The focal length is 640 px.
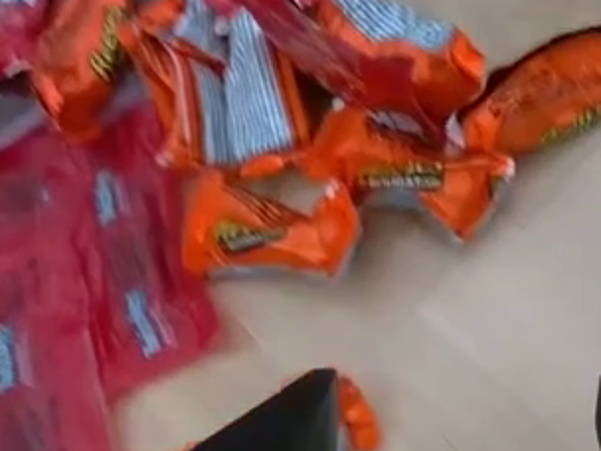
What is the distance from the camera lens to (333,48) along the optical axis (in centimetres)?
20.1

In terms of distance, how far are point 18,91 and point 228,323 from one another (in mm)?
145

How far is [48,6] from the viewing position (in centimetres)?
30.7

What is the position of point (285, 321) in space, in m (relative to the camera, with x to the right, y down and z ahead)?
(-0.005, 0.036, 0.238)

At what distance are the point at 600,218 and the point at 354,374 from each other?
0.102 metres

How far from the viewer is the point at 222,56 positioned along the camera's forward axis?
10.57 inches

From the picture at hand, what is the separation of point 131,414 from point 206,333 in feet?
0.136

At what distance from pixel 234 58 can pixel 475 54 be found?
92mm

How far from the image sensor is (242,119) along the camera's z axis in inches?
9.89

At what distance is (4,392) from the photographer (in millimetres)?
259

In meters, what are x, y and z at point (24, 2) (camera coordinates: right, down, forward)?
(-0.117, -0.095, 0.309)

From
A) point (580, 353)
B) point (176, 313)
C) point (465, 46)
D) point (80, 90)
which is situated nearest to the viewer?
point (580, 353)

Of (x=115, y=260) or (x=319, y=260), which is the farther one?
(x=115, y=260)

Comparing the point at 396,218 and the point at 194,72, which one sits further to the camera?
the point at 194,72

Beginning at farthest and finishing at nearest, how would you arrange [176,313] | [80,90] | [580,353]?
[80,90] > [176,313] > [580,353]

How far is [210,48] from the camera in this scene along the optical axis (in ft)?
0.877

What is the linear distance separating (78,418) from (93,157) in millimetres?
105

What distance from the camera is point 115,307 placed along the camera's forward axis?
0.254m

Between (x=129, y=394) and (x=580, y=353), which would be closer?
(x=580, y=353)

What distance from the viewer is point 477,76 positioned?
0.219 meters

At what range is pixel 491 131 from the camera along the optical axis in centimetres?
20.3

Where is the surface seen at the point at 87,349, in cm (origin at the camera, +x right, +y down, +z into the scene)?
(-7.8, 4.7, 25.2)

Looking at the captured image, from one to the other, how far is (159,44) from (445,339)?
15.7 cm
